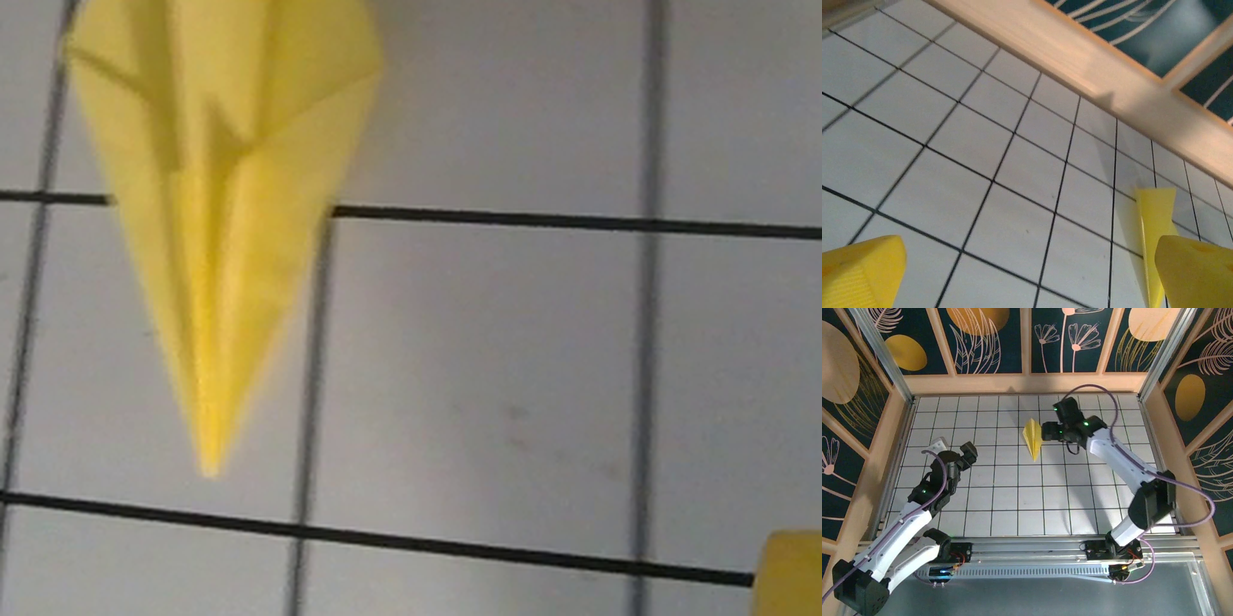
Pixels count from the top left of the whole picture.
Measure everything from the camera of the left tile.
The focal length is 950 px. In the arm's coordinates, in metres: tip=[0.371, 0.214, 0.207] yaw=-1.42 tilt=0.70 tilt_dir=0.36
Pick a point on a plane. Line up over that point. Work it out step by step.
Plane: at (219, 138)
Where the gripper would land: (477, 501)
Offset right in the picture ≈ -0.071 m
Offset up in the picture ≈ 0.109 m
Picture right, in the arm's axes = (cos(yaw), sin(yaw)) = (cos(-1.42), sin(-1.42)) = (0.150, -0.989)
Picture up, in the arm's axes = (-sin(yaw), cos(yaw)) = (0.989, 0.150)
Move = offset right × picture right + offset up × picture up = -0.071 × (0.150, -0.989) + 0.109 × (0.989, 0.150) = (0.097, 0.087) m
Goal = tip + move = (0.371, 0.214) + (0.097, 0.087) = (0.468, 0.301) m
Length of the move = √(0.097² + 0.087²) = 0.130 m
Lined up before the move (within 0.02 m)? 0.130 ≥ 0.02, so no
